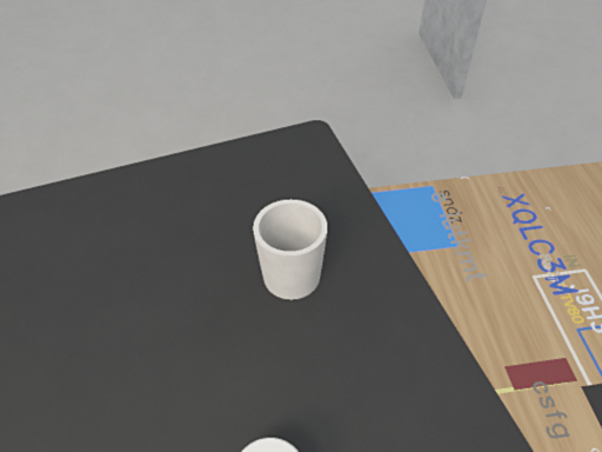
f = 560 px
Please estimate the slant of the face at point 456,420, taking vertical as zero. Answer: 90 deg.
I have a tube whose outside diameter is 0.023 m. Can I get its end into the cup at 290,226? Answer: Yes.
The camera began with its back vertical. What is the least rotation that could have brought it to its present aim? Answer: 49 deg.
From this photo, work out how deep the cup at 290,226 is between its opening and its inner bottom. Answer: 0.061 m.
